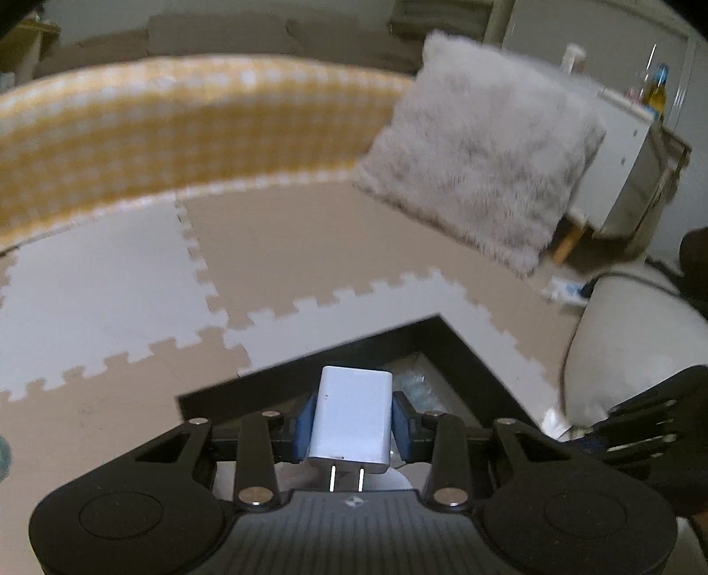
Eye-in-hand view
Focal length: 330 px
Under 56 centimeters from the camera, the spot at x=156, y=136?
yes
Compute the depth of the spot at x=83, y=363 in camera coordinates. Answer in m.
The spot at x=83, y=363 sits about 0.221 meters away.
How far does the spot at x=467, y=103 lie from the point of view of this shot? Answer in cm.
41.6 centimeters, roughly.
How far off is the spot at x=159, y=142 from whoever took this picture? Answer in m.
That's 0.347 meters.
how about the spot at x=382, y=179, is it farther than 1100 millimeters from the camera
no
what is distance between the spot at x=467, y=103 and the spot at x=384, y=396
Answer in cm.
~49.8 centimeters
